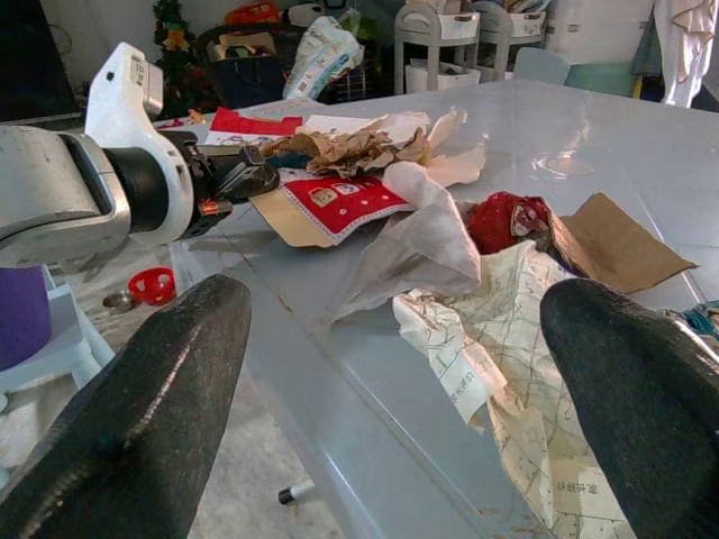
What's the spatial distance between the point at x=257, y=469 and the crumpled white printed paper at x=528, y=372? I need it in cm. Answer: 94.4 cm
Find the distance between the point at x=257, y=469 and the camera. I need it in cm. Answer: 98.4 cm
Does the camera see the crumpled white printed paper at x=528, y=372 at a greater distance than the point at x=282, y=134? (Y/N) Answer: N
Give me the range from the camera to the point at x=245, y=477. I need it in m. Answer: 0.968 m
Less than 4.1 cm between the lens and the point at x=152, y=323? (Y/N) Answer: N
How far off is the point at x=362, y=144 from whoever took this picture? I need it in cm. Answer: 41.1 cm
